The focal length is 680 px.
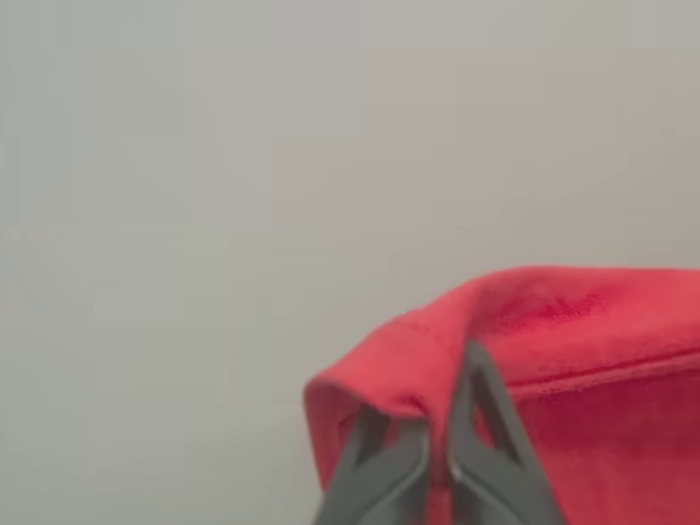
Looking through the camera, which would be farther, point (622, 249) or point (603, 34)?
point (622, 249)

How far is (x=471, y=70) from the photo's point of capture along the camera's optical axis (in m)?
0.25

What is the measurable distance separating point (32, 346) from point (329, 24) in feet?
0.50

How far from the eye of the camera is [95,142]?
9.30 inches

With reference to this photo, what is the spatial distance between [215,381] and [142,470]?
49 millimetres

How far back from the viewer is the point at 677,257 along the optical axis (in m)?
0.30

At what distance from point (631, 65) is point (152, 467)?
0.25 meters

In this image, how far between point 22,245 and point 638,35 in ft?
0.77

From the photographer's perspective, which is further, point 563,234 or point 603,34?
point 563,234

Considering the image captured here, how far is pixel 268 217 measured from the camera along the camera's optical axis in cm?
25.8

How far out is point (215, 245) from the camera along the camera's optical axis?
258 mm

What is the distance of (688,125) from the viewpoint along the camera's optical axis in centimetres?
27.7

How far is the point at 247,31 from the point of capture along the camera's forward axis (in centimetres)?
23.2

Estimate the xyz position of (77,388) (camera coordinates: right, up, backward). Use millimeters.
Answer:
(-100, -47, -269)

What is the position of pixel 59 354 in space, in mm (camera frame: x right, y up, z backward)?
(-103, -33, -263)

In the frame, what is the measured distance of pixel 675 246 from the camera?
30.0 centimetres

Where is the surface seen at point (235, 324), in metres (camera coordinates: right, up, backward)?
(-0.043, -0.024, -0.272)

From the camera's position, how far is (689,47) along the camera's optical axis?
0.26 meters

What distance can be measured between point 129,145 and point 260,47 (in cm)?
5.4

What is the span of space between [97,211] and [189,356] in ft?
0.21
